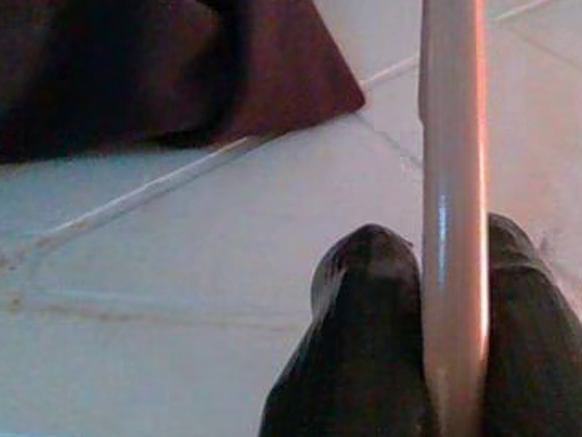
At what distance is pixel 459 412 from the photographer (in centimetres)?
6.2

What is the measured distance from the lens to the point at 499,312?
0.216 ft

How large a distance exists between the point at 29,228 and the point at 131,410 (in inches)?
2.27

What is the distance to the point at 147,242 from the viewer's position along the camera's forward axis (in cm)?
16.4

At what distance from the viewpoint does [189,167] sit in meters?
0.18

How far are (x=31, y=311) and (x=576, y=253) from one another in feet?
0.45

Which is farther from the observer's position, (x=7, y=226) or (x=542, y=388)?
(x=7, y=226)

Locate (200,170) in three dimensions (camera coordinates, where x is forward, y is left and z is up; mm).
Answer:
(184, 24, 13)

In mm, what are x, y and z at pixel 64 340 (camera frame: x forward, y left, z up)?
(142, 46, -25)

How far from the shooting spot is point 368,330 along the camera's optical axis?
6.6 cm

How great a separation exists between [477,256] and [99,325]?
9.8cm

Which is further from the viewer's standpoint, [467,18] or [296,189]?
[296,189]

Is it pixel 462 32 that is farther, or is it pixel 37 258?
pixel 37 258

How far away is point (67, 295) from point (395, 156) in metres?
0.10

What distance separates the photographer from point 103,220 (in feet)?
0.55

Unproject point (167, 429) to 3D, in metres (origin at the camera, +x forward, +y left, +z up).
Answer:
(0.130, 0.023, -0.040)

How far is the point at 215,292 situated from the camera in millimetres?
153

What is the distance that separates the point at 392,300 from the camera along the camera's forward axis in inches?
2.72

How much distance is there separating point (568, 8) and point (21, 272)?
286mm

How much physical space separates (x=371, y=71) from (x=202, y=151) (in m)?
0.08

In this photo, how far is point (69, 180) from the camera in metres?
0.18
